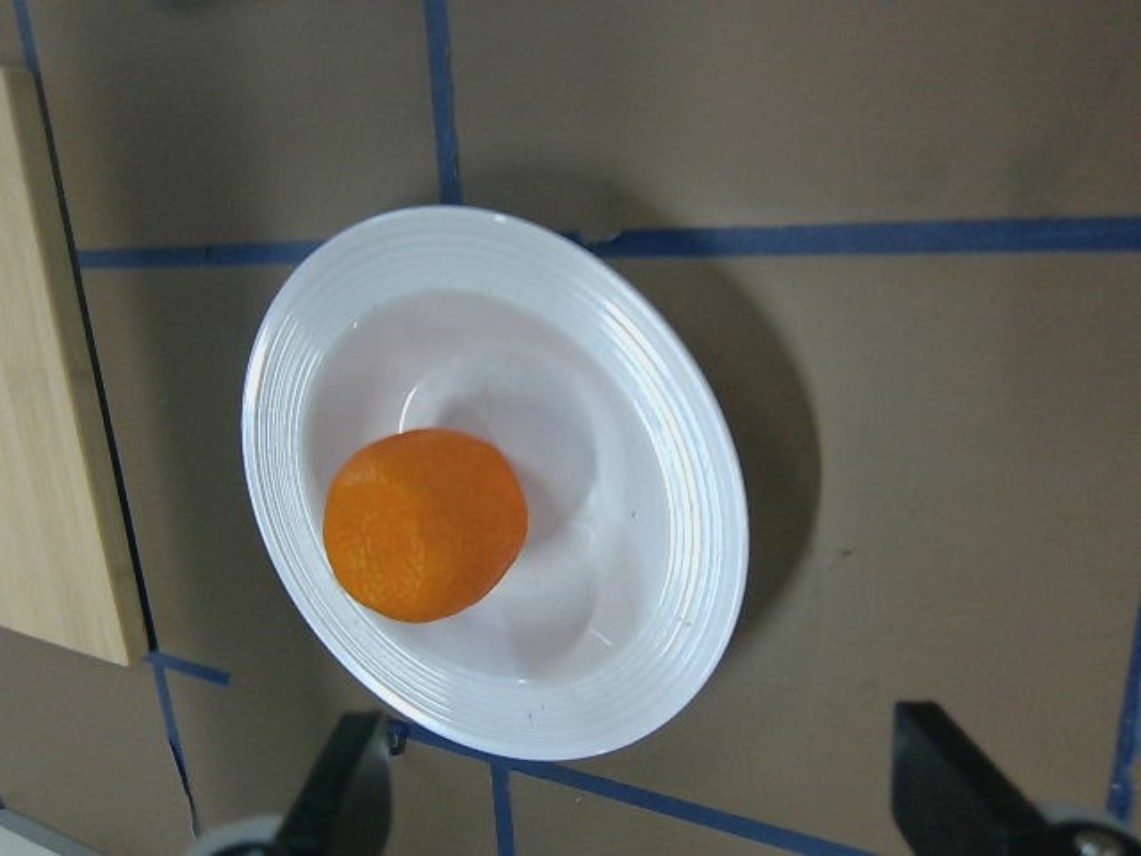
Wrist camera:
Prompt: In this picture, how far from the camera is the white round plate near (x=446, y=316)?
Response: About 31.2 cm.

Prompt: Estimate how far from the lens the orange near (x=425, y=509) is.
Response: About 28.9 cm.

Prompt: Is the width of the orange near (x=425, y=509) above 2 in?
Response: Yep.

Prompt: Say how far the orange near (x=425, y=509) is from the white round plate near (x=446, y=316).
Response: About 7.4 cm.

